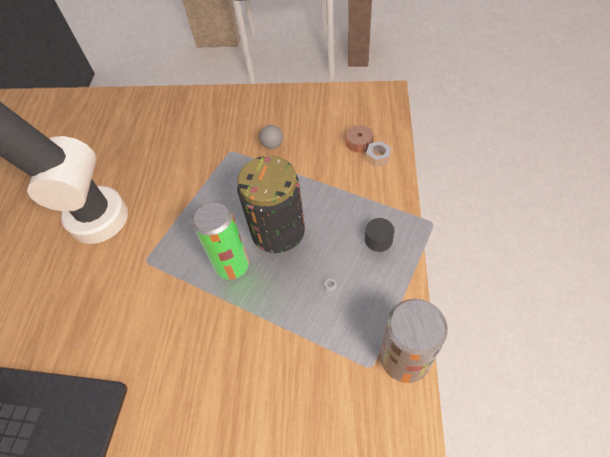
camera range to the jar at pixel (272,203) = 23.7 inches
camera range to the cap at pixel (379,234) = 26.8 inches
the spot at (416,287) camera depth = 26.2 inches
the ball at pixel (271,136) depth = 31.4 inches
